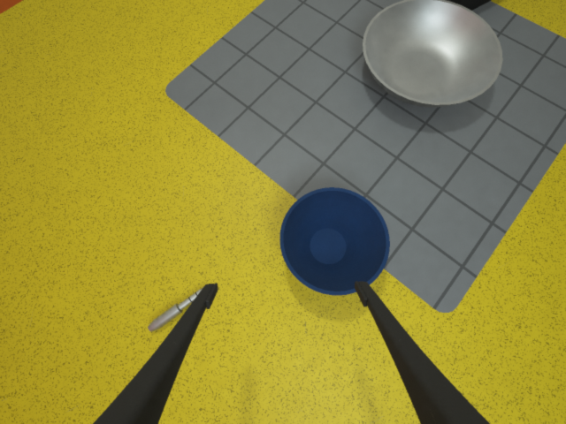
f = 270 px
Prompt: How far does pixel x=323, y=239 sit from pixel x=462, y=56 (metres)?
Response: roughly 0.276 meters

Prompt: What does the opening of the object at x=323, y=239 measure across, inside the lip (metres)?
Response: roughly 0.086 meters

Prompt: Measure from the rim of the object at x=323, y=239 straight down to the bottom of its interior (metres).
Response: roughly 0.041 meters

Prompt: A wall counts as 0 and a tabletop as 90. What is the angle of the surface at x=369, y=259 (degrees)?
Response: roughly 31°

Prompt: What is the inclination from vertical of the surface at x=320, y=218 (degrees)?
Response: roughly 35°

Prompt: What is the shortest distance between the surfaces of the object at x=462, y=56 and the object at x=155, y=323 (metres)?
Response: roughly 0.273 meters

